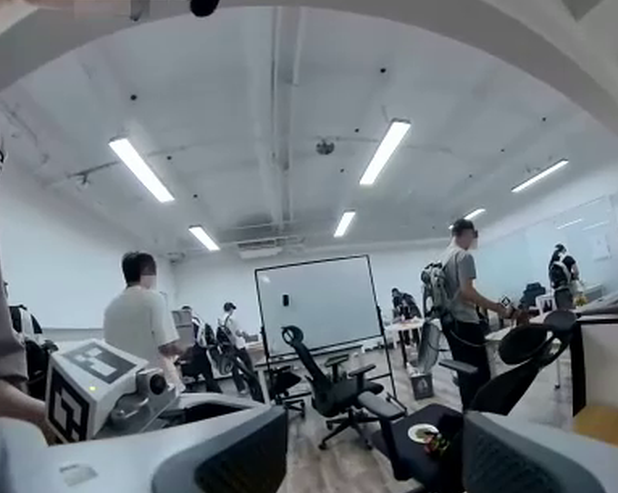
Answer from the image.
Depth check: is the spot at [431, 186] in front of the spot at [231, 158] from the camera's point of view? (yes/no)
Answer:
no
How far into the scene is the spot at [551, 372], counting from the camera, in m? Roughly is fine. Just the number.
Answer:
1.5
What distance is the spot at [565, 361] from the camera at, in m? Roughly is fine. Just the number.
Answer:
1.5
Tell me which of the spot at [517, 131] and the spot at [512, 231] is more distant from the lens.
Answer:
spot at [512, 231]
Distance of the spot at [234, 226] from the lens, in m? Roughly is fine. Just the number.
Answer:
5.6
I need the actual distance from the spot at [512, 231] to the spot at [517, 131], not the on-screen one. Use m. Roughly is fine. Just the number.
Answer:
2.4
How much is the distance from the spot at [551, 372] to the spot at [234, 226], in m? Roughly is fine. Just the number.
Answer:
6.0
